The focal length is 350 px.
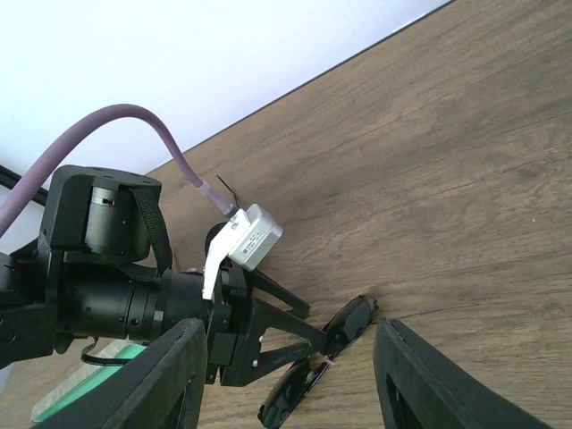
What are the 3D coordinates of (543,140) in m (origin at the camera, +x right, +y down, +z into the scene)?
(0.225, -0.064, 0.299)

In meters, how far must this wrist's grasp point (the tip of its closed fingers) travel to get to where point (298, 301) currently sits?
0.239

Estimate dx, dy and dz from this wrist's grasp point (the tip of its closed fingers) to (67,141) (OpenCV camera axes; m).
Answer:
(-0.106, -0.069, 0.071)

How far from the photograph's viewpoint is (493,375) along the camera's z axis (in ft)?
0.777

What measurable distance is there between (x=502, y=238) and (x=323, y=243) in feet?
0.554

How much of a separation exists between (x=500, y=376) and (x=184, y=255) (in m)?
0.412

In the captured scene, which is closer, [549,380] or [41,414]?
[549,380]

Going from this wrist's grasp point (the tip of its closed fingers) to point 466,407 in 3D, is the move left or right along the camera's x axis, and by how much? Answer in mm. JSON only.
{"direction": "right", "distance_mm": 27}

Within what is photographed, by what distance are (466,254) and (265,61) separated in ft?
1.453

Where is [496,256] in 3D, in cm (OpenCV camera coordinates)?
(16.8, 3.4, 27.4)

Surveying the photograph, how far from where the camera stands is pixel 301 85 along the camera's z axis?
0.608 m

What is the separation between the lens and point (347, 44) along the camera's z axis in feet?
1.805

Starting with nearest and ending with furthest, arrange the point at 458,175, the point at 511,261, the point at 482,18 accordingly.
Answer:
1. the point at 511,261
2. the point at 458,175
3. the point at 482,18

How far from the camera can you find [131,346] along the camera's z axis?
35.2 cm

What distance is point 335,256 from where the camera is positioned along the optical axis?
1.190ft

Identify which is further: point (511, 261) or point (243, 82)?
point (243, 82)

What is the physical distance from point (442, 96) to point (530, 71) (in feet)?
0.268

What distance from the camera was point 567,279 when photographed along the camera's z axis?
0.241 metres

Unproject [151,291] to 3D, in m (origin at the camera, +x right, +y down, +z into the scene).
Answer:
(-0.099, 0.058, 0.258)

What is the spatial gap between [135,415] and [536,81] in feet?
1.366

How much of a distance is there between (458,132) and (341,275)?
18.8 centimetres

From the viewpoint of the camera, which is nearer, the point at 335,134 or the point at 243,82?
the point at 335,134

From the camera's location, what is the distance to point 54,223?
0.732 ft

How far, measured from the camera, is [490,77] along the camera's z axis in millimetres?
366

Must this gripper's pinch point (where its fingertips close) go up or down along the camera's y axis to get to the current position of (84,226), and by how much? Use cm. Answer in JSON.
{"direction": "up", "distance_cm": 2.6}

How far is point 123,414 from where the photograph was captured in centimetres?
5.6

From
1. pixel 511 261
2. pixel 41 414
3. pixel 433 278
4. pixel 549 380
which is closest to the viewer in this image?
pixel 549 380
